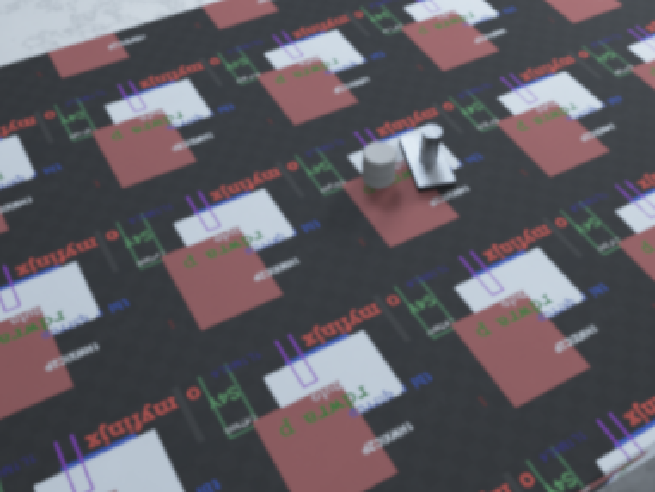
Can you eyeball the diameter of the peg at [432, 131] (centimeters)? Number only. 1.7
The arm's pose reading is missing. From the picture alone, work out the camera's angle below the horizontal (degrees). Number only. 51
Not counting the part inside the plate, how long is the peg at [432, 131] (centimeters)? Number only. 3.5
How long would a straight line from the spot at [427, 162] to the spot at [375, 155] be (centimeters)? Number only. 5.0
